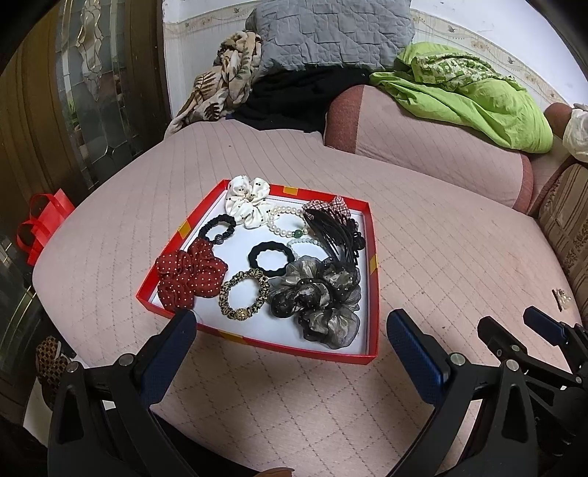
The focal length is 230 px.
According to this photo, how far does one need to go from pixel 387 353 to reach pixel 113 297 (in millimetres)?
355

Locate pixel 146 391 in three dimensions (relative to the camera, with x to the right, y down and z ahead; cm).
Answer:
(-5.0, 5.0, 5.3)

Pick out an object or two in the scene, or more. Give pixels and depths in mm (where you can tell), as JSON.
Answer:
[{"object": "red dotted scrunchie", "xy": [191, 271], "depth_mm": 242}, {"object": "pearl bracelet", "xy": [283, 219]}, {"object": "shallow red tray", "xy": [371, 278], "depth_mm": 267}, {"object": "white scrunchie", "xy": [246, 202], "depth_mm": 331}, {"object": "red bag", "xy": [40, 224]}, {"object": "grey organza scrunchie", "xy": [315, 297], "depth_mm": 210}]

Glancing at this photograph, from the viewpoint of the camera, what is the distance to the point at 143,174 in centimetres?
48.0

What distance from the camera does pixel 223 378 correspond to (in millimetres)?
188

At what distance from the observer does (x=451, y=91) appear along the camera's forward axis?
44.8 centimetres

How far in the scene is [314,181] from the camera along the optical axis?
1.507 feet

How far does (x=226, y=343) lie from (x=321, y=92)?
70.8cm

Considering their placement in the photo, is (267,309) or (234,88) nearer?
(267,309)

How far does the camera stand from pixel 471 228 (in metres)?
0.387

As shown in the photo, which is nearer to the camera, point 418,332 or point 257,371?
point 418,332

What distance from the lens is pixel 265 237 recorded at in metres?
0.320

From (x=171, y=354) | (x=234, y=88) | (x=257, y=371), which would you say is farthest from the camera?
(x=234, y=88)

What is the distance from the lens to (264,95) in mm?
646

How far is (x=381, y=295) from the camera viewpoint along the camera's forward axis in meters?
0.269

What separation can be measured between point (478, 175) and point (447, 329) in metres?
0.577

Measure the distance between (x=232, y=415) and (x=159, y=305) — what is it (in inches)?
5.93

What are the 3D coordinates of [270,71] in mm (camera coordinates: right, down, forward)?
(-77, -609, 616)
